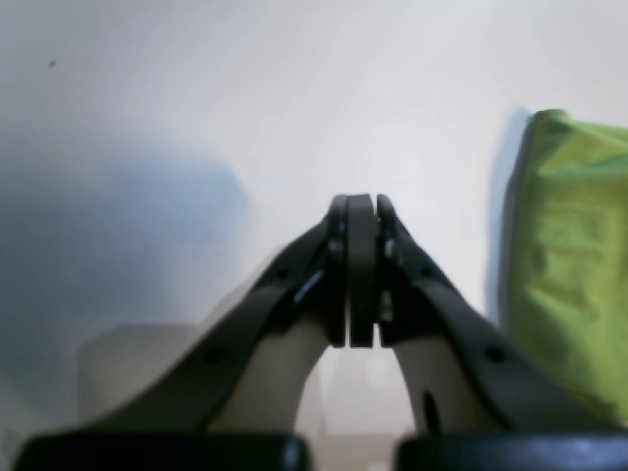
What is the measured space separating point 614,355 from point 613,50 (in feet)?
0.507

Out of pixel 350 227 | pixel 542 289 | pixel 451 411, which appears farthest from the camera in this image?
pixel 542 289

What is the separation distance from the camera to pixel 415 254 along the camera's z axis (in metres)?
0.090

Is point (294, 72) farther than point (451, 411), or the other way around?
point (294, 72)

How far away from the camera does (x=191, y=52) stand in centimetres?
17.7

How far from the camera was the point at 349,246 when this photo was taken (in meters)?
0.096

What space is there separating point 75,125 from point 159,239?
0.215 feet

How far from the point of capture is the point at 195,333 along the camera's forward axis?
0.551 feet

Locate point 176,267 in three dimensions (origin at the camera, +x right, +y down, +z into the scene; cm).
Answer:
(-6.2, 1.5, 17.1)

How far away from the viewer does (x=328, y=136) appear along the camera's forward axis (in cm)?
17.2

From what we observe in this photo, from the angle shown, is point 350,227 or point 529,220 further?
point 529,220

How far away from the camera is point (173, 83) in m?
0.177

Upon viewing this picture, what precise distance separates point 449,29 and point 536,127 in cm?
6.6

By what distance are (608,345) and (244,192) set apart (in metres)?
0.177

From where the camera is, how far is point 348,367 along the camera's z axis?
0.165m

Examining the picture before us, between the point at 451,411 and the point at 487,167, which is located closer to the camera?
the point at 451,411

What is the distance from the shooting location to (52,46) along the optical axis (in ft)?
0.591

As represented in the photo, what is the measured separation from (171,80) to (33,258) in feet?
0.332

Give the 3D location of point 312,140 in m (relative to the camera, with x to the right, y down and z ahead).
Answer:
(0.000, -0.045, 0.172)

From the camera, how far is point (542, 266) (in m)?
0.149

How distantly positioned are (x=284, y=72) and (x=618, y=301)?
19.0 cm

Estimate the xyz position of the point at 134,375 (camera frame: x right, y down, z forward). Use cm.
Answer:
(-7.9, 6.2, 16.8)

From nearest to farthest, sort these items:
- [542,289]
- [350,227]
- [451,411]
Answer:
[451,411] < [350,227] < [542,289]
